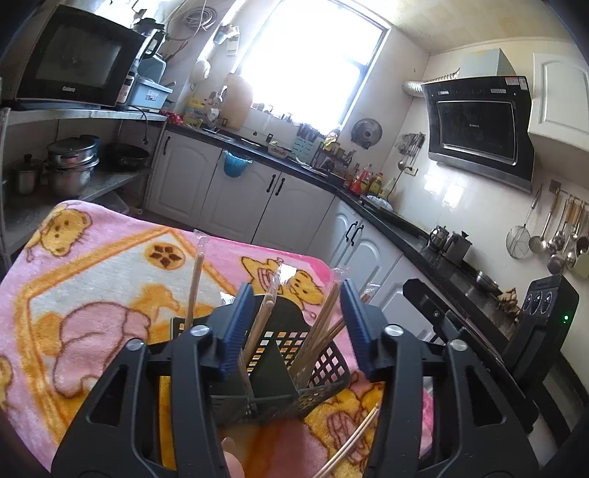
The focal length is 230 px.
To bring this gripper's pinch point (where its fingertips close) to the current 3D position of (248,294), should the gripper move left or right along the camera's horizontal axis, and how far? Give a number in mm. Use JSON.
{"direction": "left", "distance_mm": 22}

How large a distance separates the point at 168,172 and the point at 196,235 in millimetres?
1050

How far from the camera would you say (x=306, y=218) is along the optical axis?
1597 mm

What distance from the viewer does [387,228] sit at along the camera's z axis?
36.48 inches

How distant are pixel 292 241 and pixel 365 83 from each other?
1654mm

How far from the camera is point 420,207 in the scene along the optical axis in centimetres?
148.2

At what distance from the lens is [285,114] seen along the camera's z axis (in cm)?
181.1

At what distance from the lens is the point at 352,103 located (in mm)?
1815

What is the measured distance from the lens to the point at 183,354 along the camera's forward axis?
0.062m

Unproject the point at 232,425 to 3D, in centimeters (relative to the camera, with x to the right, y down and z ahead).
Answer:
(-7.2, 22.3, 18.7)

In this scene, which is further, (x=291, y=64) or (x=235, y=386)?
(x=291, y=64)

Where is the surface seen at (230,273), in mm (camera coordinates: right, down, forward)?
(-136, 82, 469)

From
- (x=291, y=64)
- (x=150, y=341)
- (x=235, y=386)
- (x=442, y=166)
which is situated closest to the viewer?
(x=235, y=386)

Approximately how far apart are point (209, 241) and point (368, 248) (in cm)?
76.6

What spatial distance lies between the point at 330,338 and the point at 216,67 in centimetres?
210.9

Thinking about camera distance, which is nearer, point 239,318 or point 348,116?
point 239,318

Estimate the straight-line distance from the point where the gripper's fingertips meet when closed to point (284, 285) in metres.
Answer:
0.401

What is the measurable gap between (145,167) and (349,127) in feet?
5.608

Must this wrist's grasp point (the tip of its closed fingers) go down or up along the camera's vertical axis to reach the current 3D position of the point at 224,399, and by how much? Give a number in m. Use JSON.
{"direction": "down", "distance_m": 0.097}

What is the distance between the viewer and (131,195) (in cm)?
125.2

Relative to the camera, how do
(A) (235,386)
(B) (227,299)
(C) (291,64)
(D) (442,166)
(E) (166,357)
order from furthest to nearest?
(C) (291,64), (D) (442,166), (B) (227,299), (A) (235,386), (E) (166,357)

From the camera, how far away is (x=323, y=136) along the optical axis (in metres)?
1.903

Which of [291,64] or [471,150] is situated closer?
[471,150]

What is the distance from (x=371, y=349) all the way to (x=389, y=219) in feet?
3.855

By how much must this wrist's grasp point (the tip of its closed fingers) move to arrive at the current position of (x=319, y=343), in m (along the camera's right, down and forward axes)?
(0.029, 0.089, 0.106)

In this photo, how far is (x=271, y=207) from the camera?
152.2 centimetres

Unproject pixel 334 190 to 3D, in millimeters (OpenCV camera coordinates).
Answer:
(283, -307, 1533)
